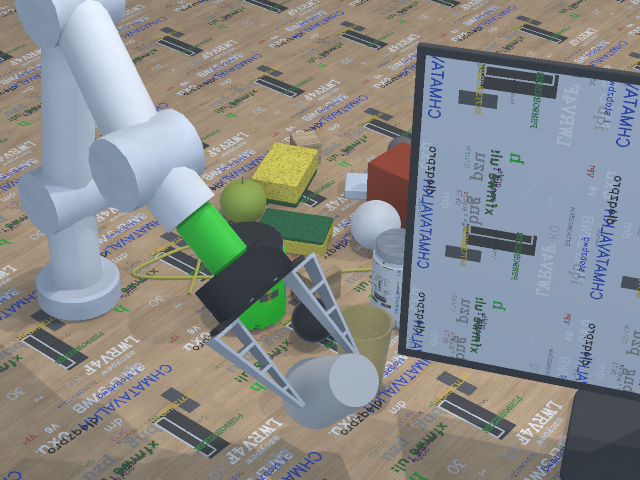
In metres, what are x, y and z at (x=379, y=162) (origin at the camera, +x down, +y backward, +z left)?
(-0.105, -1.717, -0.081)

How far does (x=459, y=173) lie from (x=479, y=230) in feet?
0.224

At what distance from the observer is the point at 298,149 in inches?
72.33

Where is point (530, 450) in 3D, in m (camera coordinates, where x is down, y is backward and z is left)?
(0.231, -1.392, -0.231)

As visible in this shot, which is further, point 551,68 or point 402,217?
point 402,217

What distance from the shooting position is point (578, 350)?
1.336 meters

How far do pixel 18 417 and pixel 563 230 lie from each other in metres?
0.639

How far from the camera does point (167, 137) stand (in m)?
1.244

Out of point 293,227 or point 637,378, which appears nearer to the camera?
point 637,378

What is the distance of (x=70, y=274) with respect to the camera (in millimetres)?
1547

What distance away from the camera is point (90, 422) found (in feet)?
4.653

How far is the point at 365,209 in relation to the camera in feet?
5.468

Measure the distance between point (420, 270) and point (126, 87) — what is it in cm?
35.9

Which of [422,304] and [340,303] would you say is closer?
[422,304]

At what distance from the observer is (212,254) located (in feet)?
4.119

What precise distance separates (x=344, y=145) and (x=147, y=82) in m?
0.375

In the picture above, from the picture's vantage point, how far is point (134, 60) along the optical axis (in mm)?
2145
